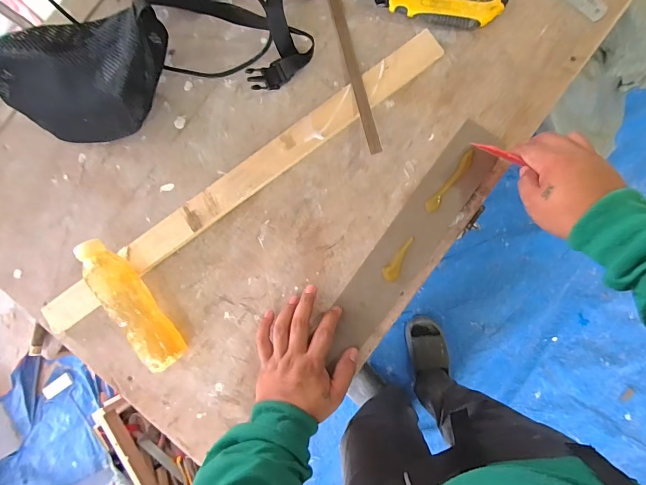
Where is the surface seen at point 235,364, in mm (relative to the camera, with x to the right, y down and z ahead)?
(-112, 158, 486)

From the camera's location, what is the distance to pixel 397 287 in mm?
464

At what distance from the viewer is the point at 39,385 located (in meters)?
1.316

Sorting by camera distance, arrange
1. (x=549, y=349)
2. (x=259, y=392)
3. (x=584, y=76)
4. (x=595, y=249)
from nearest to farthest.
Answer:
(x=595, y=249)
(x=259, y=392)
(x=584, y=76)
(x=549, y=349)

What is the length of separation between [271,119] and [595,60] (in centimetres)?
80.2

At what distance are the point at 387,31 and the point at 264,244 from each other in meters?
0.331

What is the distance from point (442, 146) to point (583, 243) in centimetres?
21.1

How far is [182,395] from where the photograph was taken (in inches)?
19.61

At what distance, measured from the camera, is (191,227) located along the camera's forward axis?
0.495 metres

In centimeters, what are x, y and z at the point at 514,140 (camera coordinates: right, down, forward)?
(24.5, -13.0, 45.9)

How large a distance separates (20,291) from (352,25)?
0.588 metres

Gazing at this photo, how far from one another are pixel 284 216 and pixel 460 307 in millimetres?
856

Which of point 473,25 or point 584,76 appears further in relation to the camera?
point 584,76

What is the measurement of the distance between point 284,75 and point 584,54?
1.273 feet

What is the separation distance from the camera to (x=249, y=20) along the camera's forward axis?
1.508 feet

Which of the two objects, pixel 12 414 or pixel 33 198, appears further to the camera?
pixel 12 414

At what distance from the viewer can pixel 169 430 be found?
488 millimetres

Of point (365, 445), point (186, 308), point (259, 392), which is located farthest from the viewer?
point (365, 445)

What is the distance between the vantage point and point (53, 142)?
549 mm

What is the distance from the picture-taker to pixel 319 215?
1.601 feet

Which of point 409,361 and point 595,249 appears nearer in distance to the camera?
point 595,249

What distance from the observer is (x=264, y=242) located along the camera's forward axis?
0.495 meters

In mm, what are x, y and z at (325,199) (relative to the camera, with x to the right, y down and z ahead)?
(4, -57, 489)
